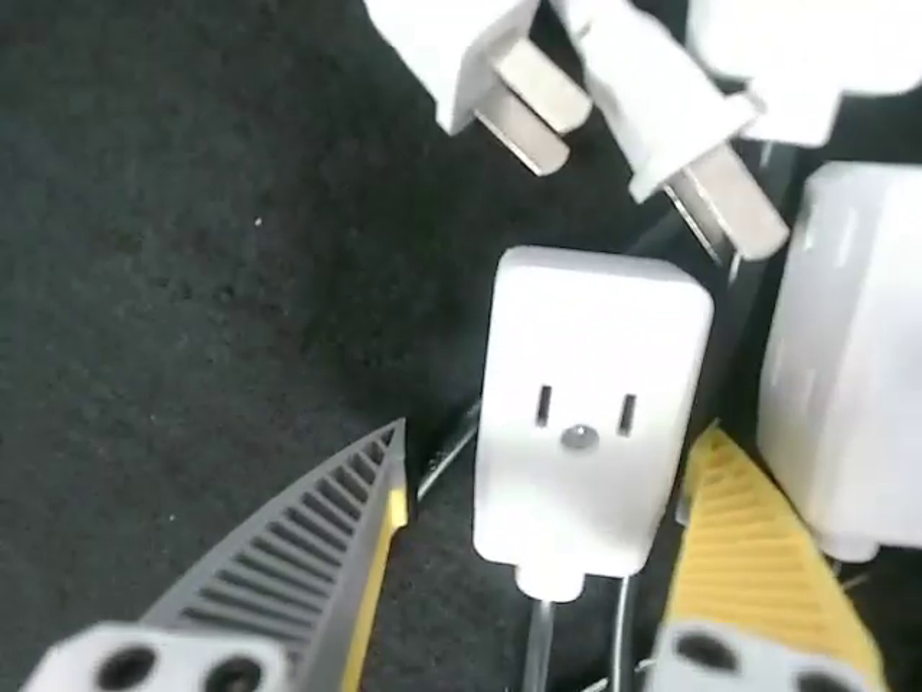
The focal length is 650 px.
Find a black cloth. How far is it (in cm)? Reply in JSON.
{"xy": [173, 216], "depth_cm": 14.8}
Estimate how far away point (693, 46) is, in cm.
10.9
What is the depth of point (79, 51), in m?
0.143
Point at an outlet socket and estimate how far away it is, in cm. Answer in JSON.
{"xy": [591, 361], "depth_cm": 10.9}
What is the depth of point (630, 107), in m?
0.107
